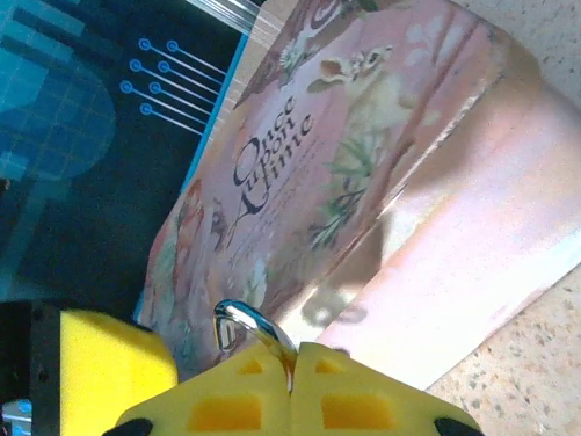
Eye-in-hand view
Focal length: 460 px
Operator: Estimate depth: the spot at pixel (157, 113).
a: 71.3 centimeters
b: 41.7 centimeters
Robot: a
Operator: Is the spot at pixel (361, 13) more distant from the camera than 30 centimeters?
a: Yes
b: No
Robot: b
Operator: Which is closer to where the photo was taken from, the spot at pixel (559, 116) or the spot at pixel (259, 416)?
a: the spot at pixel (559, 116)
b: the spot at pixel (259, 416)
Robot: b
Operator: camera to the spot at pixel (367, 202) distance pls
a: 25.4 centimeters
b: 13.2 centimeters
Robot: b
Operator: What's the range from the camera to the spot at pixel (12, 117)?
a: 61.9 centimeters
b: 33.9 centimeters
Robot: a
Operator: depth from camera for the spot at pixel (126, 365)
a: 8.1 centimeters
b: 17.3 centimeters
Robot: b
